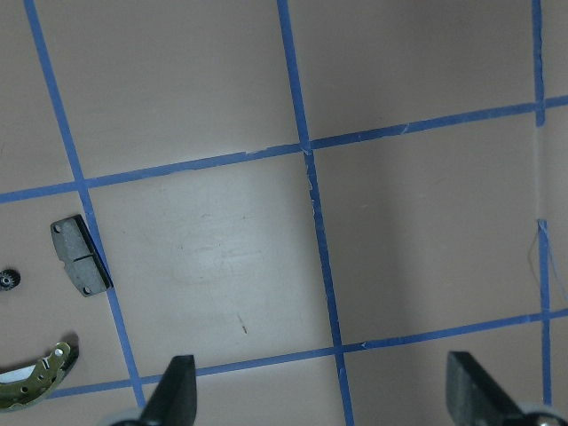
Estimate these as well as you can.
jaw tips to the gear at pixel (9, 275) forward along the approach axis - 281 millimeters
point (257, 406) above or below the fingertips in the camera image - below
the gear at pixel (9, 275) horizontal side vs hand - left
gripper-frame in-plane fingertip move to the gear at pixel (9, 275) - left: 316 millimeters, down: 41 millimeters
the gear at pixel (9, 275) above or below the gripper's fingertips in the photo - above
